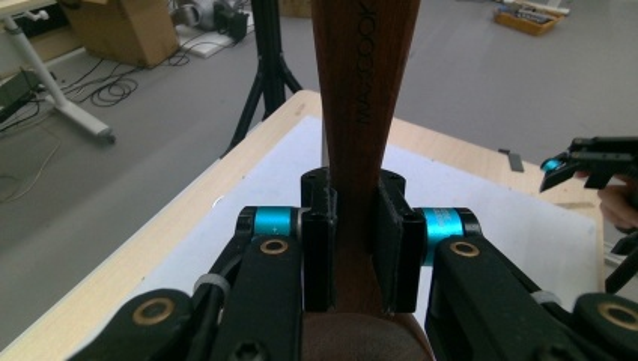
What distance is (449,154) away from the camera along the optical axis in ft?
1.963

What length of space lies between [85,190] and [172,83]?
827 mm

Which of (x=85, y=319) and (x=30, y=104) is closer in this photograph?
(x=85, y=319)

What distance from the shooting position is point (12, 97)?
65.66 inches

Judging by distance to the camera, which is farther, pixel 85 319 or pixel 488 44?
pixel 488 44

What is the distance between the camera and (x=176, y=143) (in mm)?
1529

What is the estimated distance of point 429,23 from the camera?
8.458 feet

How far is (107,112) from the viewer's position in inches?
66.40

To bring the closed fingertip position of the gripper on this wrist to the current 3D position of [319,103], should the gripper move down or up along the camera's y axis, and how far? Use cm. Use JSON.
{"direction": "up", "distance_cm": 17.2}

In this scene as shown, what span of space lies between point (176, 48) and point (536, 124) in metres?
2.188

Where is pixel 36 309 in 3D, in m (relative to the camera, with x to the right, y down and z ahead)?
(-0.869, 0.396, 0.998)

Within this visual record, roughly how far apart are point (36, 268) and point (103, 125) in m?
0.686

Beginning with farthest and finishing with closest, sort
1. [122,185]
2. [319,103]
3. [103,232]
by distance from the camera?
[122,185]
[103,232]
[319,103]

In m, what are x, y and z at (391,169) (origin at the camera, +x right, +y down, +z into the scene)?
(0.122, -0.019, 0.549)

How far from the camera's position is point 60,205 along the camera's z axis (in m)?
1.271

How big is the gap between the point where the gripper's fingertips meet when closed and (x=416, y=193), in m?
0.426

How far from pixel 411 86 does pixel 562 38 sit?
145.4 centimetres

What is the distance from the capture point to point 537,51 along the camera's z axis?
2.273 metres

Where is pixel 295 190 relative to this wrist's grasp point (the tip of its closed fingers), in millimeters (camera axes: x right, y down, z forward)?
(-47, 8, 401)

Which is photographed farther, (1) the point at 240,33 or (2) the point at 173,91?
(1) the point at 240,33

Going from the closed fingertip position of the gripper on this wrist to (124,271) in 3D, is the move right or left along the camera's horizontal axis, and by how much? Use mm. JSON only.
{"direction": "left", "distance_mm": 263}

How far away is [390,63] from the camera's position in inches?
2.66

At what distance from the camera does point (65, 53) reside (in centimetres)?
207.5

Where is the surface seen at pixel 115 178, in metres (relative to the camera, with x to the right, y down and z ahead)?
(-0.864, -0.010, 1.373)

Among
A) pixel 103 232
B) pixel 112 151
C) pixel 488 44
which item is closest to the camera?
pixel 103 232

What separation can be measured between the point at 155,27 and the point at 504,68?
86.09 inches

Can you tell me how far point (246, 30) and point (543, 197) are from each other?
211.6 cm
